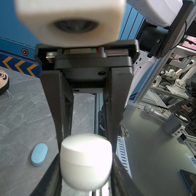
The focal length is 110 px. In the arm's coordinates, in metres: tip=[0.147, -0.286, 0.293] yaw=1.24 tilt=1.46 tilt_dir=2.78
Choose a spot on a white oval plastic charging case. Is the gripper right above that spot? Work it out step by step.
White oval plastic charging case: pixel (86, 161)
Spot straight below the gripper: (85, 159)
Error right in the image ≈ -0.005 m
Error up in the image ≈ -0.013 m
Image right, in the arm's axes = (cos(yaw), sin(yaw)) = (cos(1.24), sin(1.24)) = (0.325, 0.946)
Image up, in the arm's axes = (-sin(yaw), cos(yaw)) = (-0.946, 0.325)
Move = error right * image right + error up * image up = -0.005 * (0.325, 0.946) + (-0.013) * (-0.946, 0.325) = (0.011, -0.009) m
New position = tip + move = (0.147, -0.286) + (0.011, -0.009) = (0.158, -0.295) m
Length of the move = sqrt(0.011^2 + (-0.009)^2) = 0.014 m
Lined up (within 0.02 m)? 0.014 < 0.02, so yes
